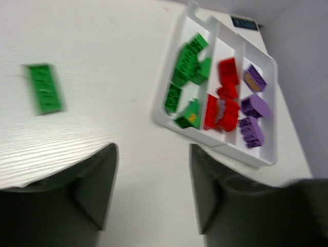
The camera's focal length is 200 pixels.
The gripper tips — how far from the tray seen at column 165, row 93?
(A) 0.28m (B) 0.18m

B

